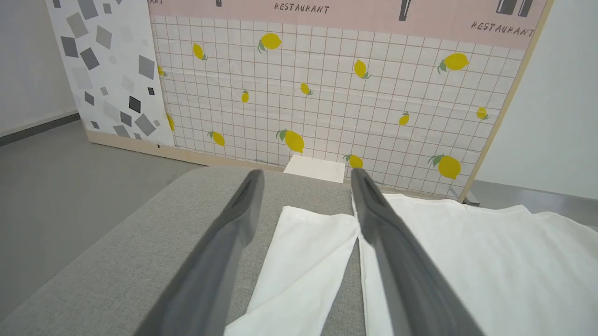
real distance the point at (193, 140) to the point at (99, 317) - 94.6 cm
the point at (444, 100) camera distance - 74.8 cm
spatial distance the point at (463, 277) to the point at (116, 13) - 126.8 cm
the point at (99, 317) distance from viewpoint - 19.4 cm
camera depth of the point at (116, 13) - 84.7 cm
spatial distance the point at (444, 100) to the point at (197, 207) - 79.9 cm
